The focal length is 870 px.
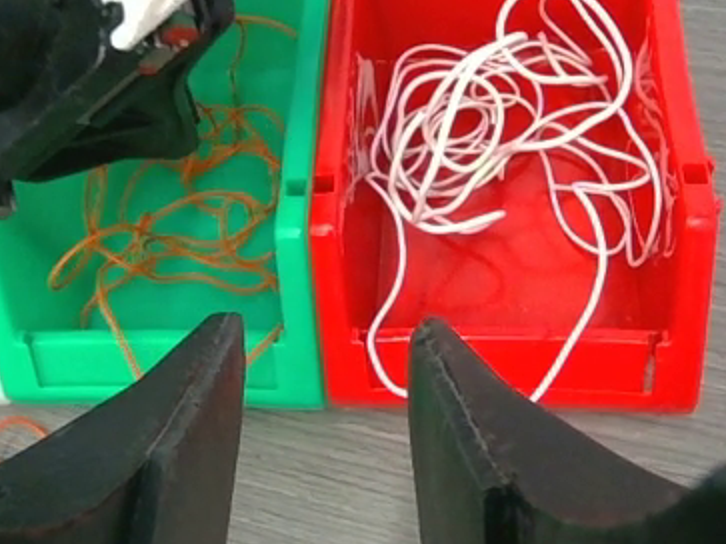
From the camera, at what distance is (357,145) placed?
0.302 meters

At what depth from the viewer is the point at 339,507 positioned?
31.1 cm

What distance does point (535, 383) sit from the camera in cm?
28.1

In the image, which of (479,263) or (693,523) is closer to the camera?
(693,523)

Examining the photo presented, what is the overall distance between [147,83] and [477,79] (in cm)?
14.0

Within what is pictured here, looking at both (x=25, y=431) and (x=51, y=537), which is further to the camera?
(x=25, y=431)

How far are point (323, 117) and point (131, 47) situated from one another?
94mm

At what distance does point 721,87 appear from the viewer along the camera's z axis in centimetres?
36.0

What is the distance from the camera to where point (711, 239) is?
9.98 inches

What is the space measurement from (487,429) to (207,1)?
161 millimetres

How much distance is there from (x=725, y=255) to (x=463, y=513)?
10.90 inches

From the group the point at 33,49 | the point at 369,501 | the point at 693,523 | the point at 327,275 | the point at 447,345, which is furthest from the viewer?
the point at 369,501

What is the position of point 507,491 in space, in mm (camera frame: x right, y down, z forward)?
(12, 18, 75)

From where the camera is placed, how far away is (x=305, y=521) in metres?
0.311

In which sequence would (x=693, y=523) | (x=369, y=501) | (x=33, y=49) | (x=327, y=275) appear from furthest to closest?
(x=369, y=501)
(x=327, y=275)
(x=33, y=49)
(x=693, y=523)

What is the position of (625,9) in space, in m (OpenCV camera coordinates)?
(0.098, -0.099, 0.322)

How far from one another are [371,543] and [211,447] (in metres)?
0.209

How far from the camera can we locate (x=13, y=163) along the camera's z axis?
0.236m

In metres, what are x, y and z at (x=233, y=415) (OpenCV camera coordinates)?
(-0.019, 0.021, 0.129)

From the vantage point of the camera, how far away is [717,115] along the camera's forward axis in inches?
13.95

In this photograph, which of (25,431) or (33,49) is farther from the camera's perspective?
(25,431)

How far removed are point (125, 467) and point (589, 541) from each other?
0.049m

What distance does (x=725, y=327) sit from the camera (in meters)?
0.316
